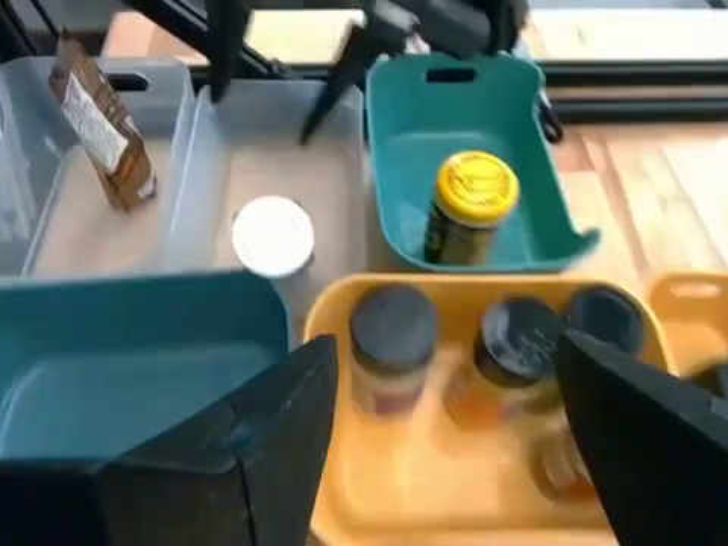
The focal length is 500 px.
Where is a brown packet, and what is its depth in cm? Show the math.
Position in the image: (94, 129)
Opposite edges: (59, 45), (143, 202)
Apparent size = sqrt((143 - 59)^2 + (202 - 45)^2) = 178 px
Actual size ≈ 11.8 cm
Distance = focal length * actual size / apparent size = 500 * 11.8 / 178 = 33.1 cm
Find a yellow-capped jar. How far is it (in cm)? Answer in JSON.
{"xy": [469, 197], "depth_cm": 29.2}
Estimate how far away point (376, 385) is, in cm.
25.8
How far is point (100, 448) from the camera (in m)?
0.31
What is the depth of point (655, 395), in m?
0.07
